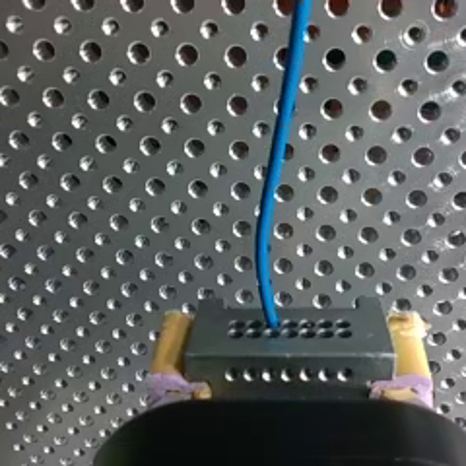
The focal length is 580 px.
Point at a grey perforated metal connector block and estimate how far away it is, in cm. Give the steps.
Pixel: (317, 358)
Edges: (187, 350), (392, 347)
Size in pixels = sqrt((392 - 187)^2 + (350 - 347)^2) = 205 px
Real size ≈ 3.9 cm
Depth = focal length * real size / size in pixels = 580 * 3.9 / 205 = 11.0 cm
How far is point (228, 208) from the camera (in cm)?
27.2
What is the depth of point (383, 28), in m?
0.226
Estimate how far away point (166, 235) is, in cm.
28.2
